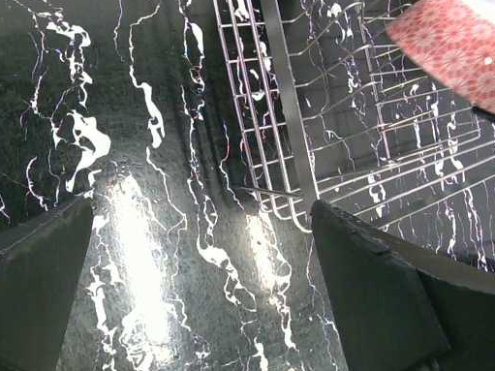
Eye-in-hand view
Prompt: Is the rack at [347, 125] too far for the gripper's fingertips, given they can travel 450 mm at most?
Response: nope

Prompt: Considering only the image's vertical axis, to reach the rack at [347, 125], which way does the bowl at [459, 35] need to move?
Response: down

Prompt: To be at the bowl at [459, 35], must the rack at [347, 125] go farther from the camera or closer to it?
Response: closer

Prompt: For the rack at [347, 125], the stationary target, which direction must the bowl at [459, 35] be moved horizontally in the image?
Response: left

